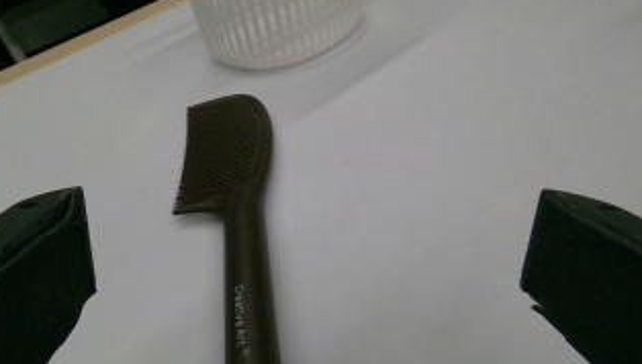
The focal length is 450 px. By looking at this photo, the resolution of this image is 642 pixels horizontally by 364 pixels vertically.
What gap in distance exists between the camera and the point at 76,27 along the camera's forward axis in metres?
1.548

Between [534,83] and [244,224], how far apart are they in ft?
0.613

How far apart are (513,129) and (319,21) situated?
14.4cm

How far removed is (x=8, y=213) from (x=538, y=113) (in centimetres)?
24.3

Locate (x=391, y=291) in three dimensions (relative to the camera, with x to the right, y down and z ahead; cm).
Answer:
(2.7, 4.2, 17.3)

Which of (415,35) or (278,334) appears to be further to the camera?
(415,35)

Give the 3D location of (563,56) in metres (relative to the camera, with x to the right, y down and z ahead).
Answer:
(0.144, -0.075, 0.285)

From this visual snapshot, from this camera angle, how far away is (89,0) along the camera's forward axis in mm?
1532

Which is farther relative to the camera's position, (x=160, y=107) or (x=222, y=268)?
(x=160, y=107)

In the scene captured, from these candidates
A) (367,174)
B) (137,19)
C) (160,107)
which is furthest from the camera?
(137,19)

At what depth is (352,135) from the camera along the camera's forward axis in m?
0.248

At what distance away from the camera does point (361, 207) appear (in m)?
0.207

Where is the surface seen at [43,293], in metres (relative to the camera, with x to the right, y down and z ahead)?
(-0.047, 0.019, 0.070)

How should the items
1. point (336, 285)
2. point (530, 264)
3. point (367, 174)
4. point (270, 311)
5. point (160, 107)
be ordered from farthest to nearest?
point (160, 107)
point (367, 174)
point (336, 285)
point (270, 311)
point (530, 264)

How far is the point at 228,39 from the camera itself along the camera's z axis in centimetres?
29.8

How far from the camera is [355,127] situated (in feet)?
0.832

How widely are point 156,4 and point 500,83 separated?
1.297 ft

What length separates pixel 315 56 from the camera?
321mm

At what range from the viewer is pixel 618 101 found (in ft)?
0.804

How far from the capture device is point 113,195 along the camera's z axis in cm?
23.1

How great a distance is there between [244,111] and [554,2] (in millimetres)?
239

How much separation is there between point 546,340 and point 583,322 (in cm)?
8.3
